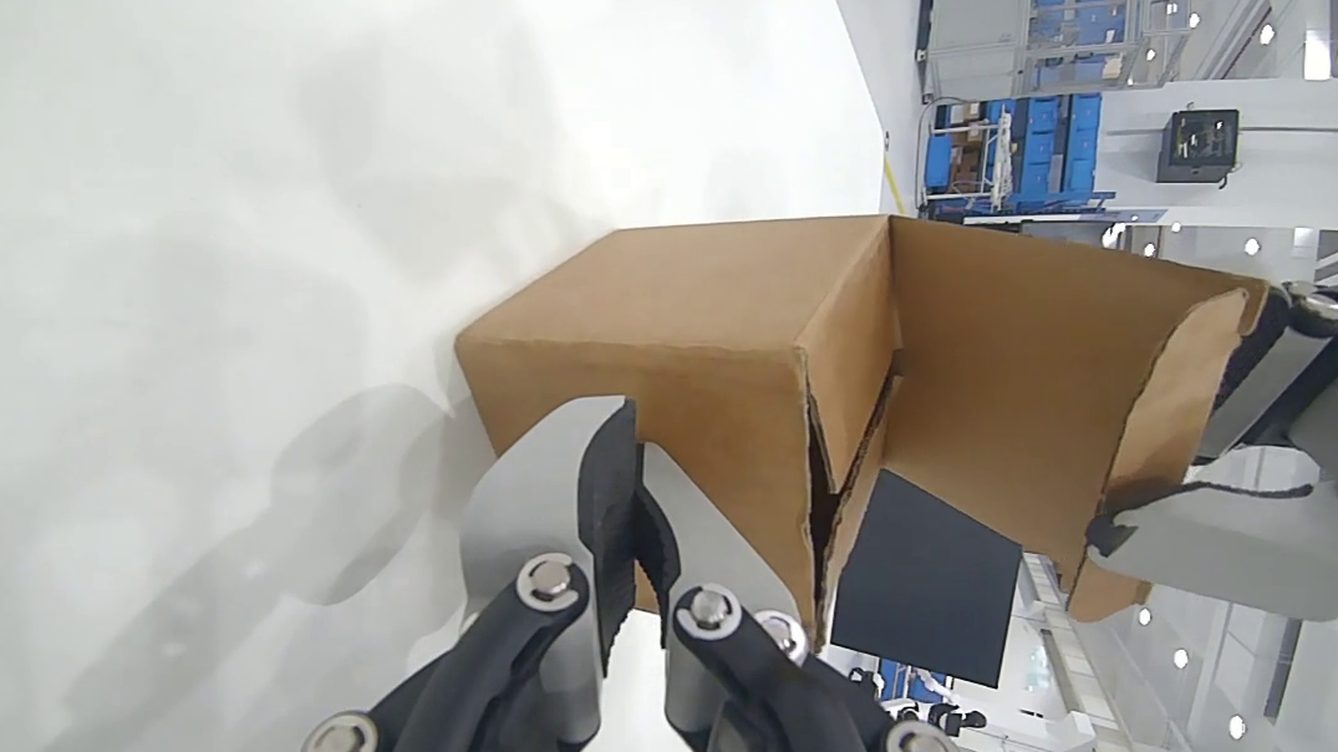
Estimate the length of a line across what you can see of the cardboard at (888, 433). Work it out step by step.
Actual size ≈ 15.8 cm
Edges: (461, 364), (1180, 480)
Size in pixels = √((1180 - 461)² + (480 - 364)²) = 728 px
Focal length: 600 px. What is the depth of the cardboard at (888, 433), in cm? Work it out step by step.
Distance from the camera = focal length · actual size / size in pixels = 600 · 15.8 / 728 = 13.0 cm
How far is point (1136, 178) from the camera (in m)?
5.361
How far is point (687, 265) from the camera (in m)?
0.148
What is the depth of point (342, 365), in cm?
11.4
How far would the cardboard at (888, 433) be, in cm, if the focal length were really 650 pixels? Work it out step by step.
Distance from the camera = focal length · actual size / size in pixels = 650 · 15.8 / 728 = 14.1 cm
